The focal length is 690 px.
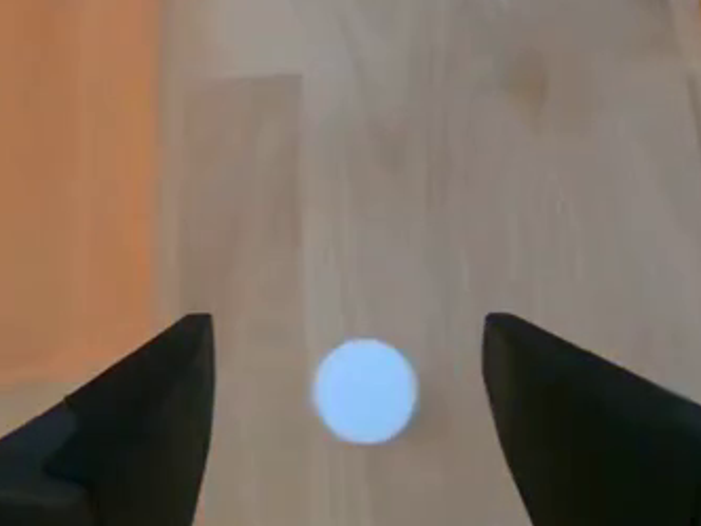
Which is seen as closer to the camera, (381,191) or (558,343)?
(558,343)

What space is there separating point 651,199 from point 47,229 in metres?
0.225

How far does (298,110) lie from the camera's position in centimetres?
26.4

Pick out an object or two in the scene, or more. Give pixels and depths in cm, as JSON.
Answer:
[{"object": "small bottle", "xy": [364, 389], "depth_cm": 17.7}]

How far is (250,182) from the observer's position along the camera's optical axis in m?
0.259

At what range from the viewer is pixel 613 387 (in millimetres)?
81

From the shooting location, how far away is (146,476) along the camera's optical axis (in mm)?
73

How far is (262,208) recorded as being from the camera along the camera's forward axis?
10.10 inches

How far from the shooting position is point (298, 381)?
0.240 meters

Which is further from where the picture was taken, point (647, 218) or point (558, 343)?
point (647, 218)

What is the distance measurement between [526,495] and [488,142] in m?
0.175

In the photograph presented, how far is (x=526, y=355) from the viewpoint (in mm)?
93

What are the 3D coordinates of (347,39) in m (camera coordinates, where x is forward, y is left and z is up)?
(0.269, 0.002, 0.089)

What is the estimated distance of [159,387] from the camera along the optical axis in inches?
3.09

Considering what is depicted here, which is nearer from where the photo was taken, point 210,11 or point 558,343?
point 558,343

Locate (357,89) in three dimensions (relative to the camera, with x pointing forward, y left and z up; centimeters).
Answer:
(26.4, -0.2, 6.7)

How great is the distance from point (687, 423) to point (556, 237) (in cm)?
17.5

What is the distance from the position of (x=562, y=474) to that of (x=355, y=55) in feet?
0.695
